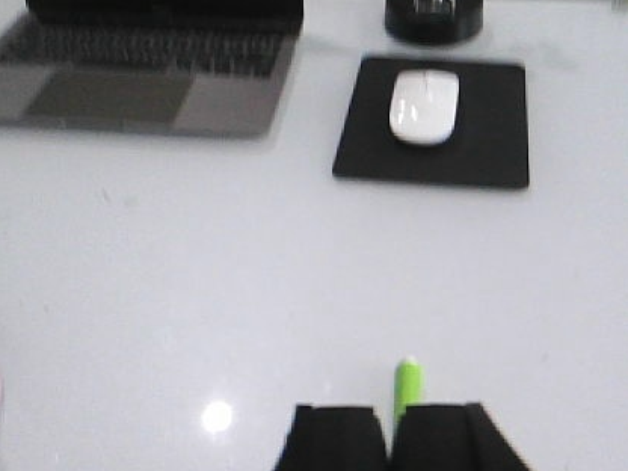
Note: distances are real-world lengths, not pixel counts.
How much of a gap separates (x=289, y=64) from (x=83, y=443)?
43.2cm

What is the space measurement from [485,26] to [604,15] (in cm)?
13.8

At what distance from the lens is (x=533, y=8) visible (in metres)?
0.843

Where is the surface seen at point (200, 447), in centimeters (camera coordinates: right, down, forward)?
(-6.8, 12.7, 44.9)

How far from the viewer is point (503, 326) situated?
1.645ft

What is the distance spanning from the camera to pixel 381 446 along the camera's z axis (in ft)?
0.336

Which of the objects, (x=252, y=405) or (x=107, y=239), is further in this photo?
(x=107, y=239)

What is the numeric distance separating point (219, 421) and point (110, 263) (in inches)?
6.68

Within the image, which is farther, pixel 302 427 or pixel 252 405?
pixel 252 405

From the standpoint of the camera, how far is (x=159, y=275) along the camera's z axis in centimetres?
55.7

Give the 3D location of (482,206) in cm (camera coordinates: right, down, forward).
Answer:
(13.6, -2.4, 59.2)

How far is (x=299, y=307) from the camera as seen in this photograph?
52.6cm

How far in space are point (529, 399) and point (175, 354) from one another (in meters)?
0.233

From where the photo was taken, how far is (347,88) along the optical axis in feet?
2.400

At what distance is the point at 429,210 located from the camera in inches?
23.28

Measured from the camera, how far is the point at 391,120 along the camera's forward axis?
65.1 centimetres

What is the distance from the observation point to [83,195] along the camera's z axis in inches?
24.72

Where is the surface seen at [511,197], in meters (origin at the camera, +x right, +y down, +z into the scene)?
(0.161, -0.032, 0.598)

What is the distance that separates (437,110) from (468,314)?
0.711 ft

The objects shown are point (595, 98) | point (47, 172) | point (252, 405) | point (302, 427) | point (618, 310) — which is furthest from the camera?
point (595, 98)

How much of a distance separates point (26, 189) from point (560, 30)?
0.560 meters

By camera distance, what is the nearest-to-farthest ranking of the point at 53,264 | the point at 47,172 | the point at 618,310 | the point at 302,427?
the point at 302,427, the point at 618,310, the point at 53,264, the point at 47,172

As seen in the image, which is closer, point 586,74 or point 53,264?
point 53,264
